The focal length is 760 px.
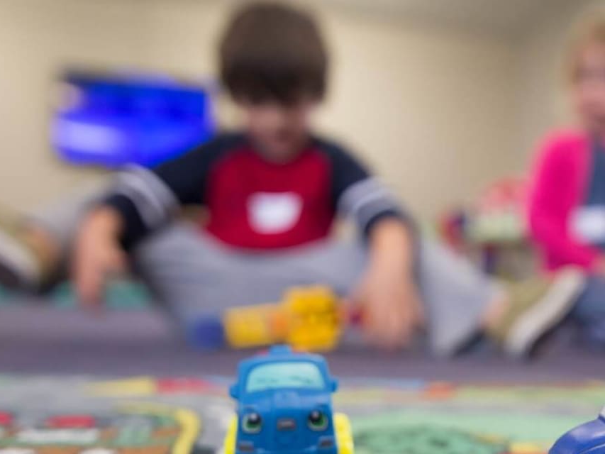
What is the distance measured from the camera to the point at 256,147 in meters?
1.08

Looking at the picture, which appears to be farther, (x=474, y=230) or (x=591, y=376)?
(x=474, y=230)

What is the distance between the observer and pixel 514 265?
10.4ft

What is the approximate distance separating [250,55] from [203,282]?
30cm

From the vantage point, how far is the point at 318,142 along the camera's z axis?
110 centimetres

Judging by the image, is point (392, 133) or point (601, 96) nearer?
point (601, 96)

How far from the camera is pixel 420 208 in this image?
3.84m

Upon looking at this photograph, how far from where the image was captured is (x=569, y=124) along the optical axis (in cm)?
325

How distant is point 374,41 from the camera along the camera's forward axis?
3724 millimetres

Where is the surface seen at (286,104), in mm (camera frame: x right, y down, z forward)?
(-19, -156, 980)

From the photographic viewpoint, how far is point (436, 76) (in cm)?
383

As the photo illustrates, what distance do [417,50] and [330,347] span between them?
3.05m

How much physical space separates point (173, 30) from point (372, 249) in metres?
2.74

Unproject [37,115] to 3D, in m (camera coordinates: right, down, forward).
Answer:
(-1.11, -0.47, 3.44)

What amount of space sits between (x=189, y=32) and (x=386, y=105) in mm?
985

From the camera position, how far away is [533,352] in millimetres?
897

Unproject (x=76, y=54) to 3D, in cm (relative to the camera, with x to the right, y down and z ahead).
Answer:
(-95, -74, 343)

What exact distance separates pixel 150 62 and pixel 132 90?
184 millimetres

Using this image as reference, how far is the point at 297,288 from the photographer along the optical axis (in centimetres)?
101

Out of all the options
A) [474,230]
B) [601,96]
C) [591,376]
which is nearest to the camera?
[591,376]

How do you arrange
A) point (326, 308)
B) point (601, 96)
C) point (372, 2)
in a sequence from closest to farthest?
point (326, 308), point (601, 96), point (372, 2)

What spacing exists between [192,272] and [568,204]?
2.18 feet

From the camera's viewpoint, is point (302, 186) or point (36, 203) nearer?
point (302, 186)
